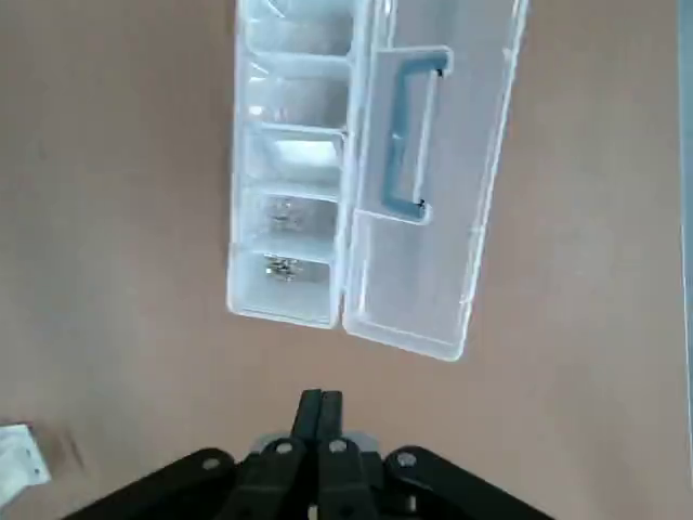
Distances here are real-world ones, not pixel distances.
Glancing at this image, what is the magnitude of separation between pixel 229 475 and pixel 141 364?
0.528 metres

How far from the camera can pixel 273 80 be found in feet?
1.284

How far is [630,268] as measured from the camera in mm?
421

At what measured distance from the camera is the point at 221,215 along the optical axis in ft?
1.594

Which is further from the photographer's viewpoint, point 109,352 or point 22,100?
point 109,352

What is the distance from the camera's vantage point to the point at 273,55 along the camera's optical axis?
34.7 cm

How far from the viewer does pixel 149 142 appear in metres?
0.478

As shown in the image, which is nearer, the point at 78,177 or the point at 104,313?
the point at 78,177

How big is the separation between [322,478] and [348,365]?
417 millimetres

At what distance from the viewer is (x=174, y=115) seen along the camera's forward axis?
18.29 inches

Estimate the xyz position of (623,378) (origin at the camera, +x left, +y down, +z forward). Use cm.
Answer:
(-29.9, 12.7, 45.1)

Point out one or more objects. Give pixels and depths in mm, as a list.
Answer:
- box [368,173]: 358 mm

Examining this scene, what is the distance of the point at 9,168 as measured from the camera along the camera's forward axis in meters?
0.519

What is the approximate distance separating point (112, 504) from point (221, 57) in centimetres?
44.8

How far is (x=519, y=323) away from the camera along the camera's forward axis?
17.96 inches

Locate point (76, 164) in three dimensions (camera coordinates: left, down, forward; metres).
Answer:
(0.328, -0.118, 0.501)

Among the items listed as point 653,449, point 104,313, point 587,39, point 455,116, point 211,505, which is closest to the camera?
point 211,505

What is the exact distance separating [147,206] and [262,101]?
0.215m
